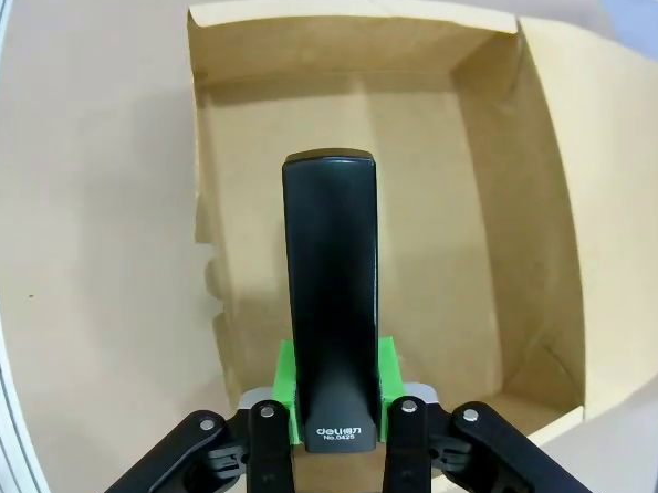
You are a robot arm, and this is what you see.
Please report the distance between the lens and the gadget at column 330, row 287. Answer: 0.114 m.
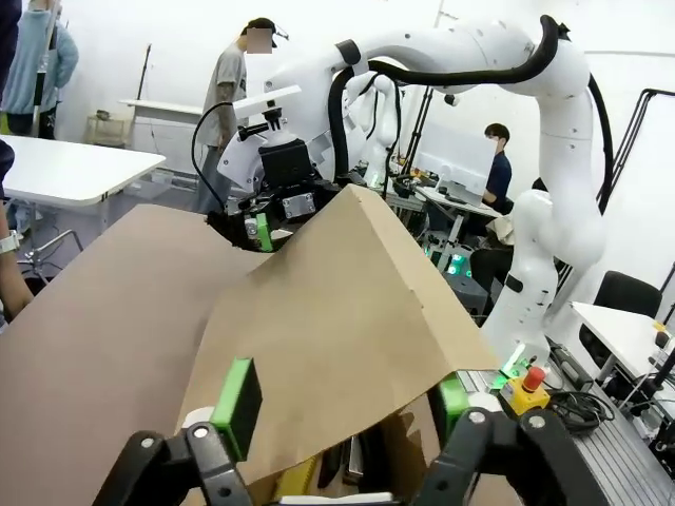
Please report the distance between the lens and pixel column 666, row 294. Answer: 1.730 m.
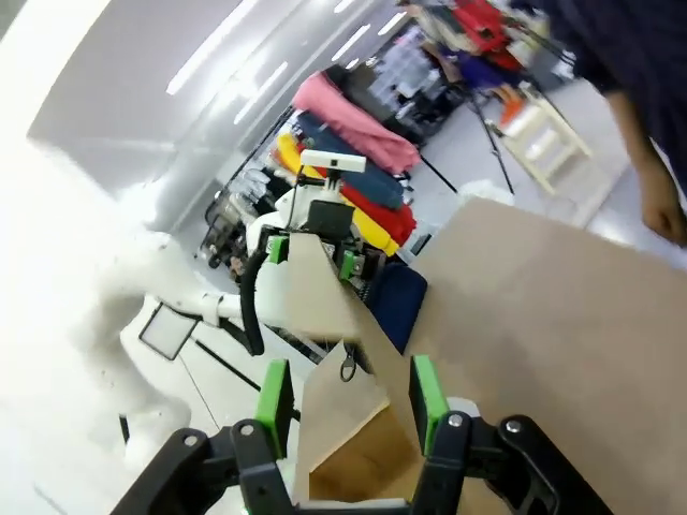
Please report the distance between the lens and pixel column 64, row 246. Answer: 1.413 m.
